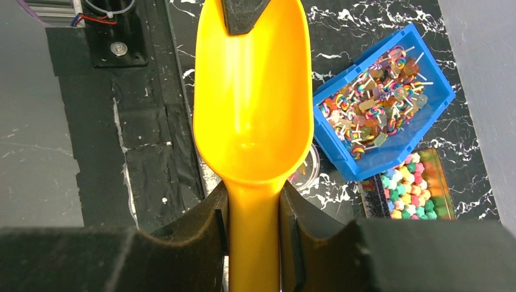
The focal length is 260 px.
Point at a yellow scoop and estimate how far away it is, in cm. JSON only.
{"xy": [253, 115], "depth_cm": 14.6}
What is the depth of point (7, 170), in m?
0.291
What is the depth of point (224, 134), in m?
0.136
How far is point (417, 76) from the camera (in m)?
0.472
